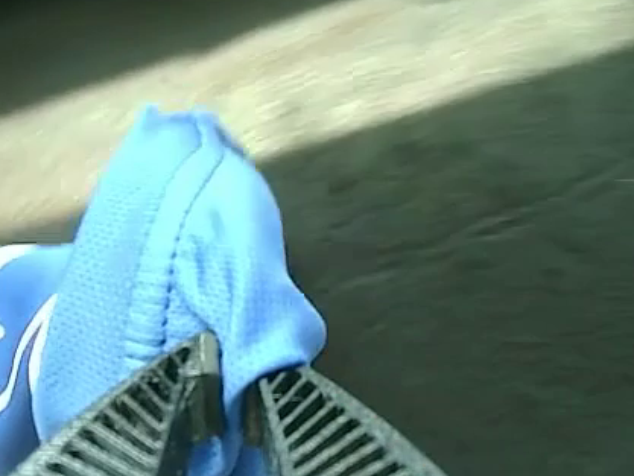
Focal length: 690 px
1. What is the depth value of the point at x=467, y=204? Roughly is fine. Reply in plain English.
The distance between the lens and the point at x=467, y=204 is 0.30 metres.
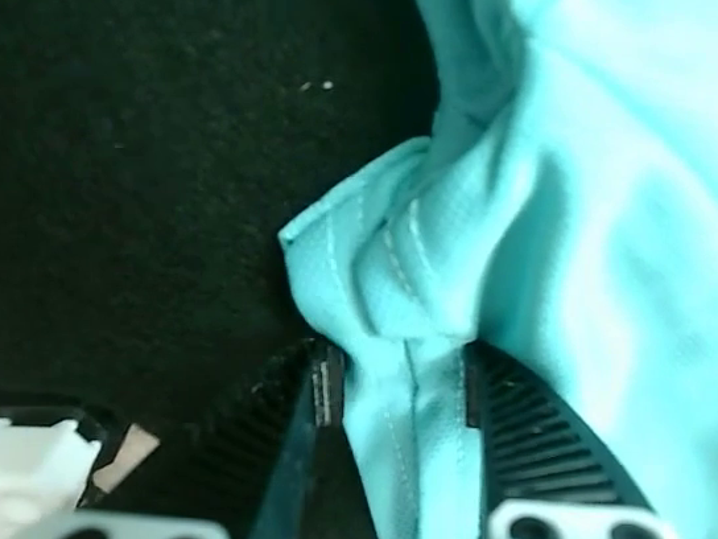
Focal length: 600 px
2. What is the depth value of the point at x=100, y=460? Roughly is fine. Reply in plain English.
The distance between the lens and the point at x=100, y=460 is 0.15 metres.
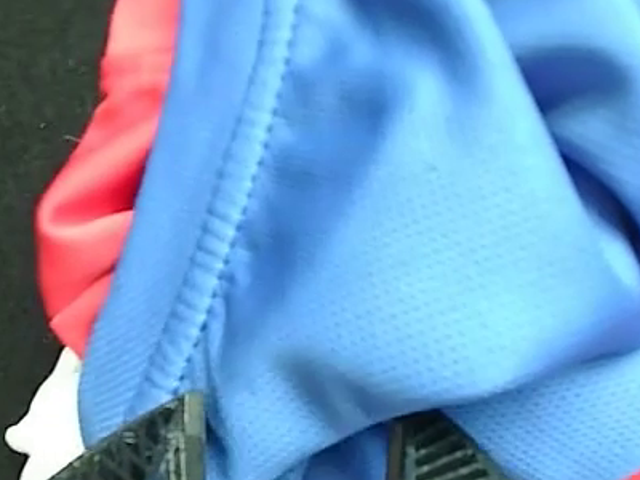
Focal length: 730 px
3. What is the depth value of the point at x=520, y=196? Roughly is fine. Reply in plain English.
The distance between the lens and the point at x=520, y=196 is 0.11 metres.
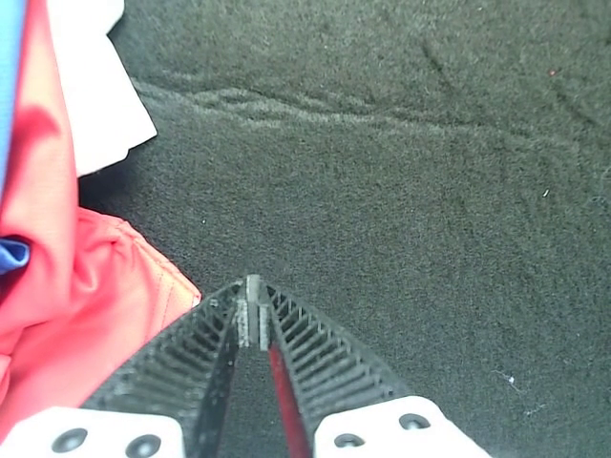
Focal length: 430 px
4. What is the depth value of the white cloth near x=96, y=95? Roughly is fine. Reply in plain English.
The distance between the lens and the white cloth near x=96, y=95 is 0.15 metres.
